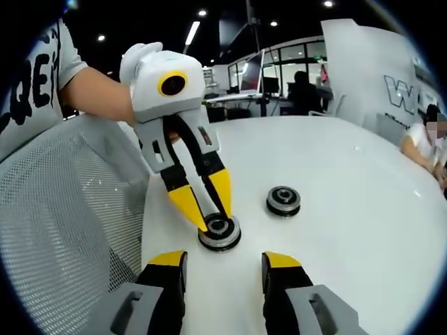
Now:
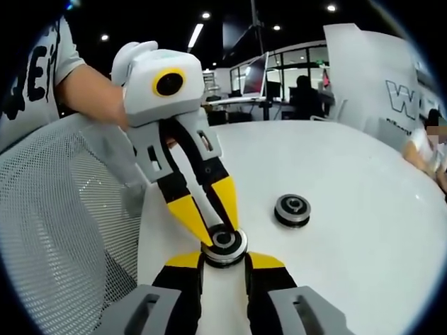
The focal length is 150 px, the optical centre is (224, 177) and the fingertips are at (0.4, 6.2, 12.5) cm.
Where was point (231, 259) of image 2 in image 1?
[224, 243]
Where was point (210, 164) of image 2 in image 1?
[208, 157]
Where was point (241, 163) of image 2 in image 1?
[238, 158]
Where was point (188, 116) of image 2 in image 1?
[190, 113]
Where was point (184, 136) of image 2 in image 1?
[186, 131]
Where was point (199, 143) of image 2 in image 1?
[199, 138]
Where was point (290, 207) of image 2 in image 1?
[281, 198]
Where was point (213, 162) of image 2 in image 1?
[211, 156]
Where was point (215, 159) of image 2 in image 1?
[213, 152]
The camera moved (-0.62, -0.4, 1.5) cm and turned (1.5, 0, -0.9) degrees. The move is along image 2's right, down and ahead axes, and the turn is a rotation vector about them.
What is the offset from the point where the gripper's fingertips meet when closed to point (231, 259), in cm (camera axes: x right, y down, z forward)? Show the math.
Same point in image 1: (224, 243)
Lens distortion: too large to triangulate
Estimated depth ≈ 11.2 cm
Right of the camera ≈ 0.5 cm
Down from the camera ≈ 6.9 cm
From the fingertips = (right, down, depth) - fingertips = (0.5, 6.9, 11.2) - (0.4, 6.2, 12.5) = (0.1, 0.7, -1.3) cm
Between the fingers? yes
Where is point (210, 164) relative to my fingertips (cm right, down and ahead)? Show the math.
Same point in image 1: (208, 157)
Lens distortion: small
With the camera's turn undone = (208, 157) rotated by (-1.5, 0, 0.9) degrees = (208, 161)
Shift in y = 161 - 164 = -3 px, too small to triangulate
Estimated depth ≈ 13.4 cm
Right of the camera = (x - centre x) · depth / focal length = (210 - 224) · 13.4 / 150 = -1.3 cm
Down from the camera = (y - centre y) · depth / focal length = (164 - 177) · 13.4 / 150 = -1.2 cm
From the fingertips = (right, down, depth) - fingertips = (-1.3, -1.2, 13.4) - (0.4, 6.2, 12.5) = (-1.7, -7.4, 0.9) cm
Between the fingers? no
